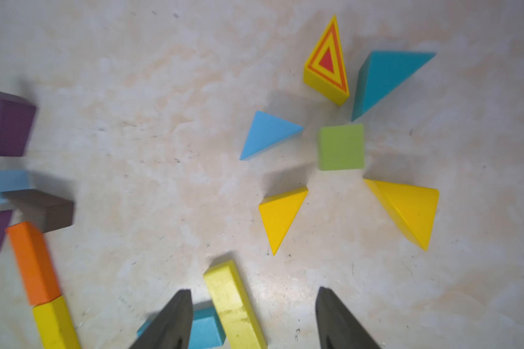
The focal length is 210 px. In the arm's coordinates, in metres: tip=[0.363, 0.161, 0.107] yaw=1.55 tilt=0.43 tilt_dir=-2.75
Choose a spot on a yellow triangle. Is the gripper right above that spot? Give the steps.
Yellow triangle: at (281, 217)
Going straight down, the gripper lands at: (273, 238)
Offset right in the image ≈ 0.006 m
Offset up in the image ≈ 0.015 m
Image right, in the arm's axes = (cos(yaw), sin(yaw)) = (cos(1.55), sin(1.55)) = (0.021, 1.000)
Image up, in the arm's axes = (-sin(yaw), cos(yaw)) = (-1.000, 0.021)
Move = offset right × image right + offset up × image up = 0.006 × (0.021, 1.000) + 0.015 × (-1.000, 0.021) = (-0.015, 0.006) m
New position = tip + move = (0.363, 0.161) + (-0.015, 0.006) = (0.348, 0.167) m
Length of the move = √((-0.015)² + 0.006²) = 0.016 m
Lined up (within 0.02 m)? 0.016 < 0.02, so yes
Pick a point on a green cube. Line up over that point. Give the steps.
Green cube: at (341, 146)
Going straight down, the gripper lands at: (273, 238)
Offset right in the image ≈ 0.048 m
Offset up in the image ≈ 0.066 m
Image right, in the arm's axes = (cos(yaw), sin(yaw)) = (cos(1.55), sin(1.55)) = (0.021, 1.000)
Image up, in the arm's axes = (-sin(yaw), cos(yaw)) = (-1.000, 0.021)
Move = offset right × image right + offset up × image up = 0.048 × (0.021, 1.000) + 0.066 × (-1.000, 0.021) = (-0.065, 0.049) m
New position = tip + move = (0.363, 0.161) + (-0.065, 0.049) = (0.298, 0.210) m
Length of the move = √((-0.065)² + 0.049²) = 0.081 m
Lined up before moving (within 0.02 m)? 0.081 ≥ 0.02, so no
